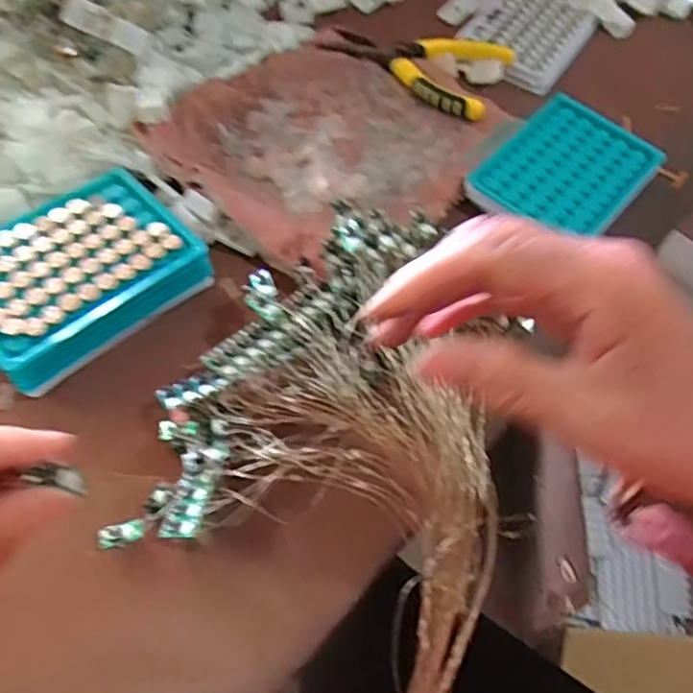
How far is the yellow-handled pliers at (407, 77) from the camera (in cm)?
53.9
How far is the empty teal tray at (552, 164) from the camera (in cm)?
47.8
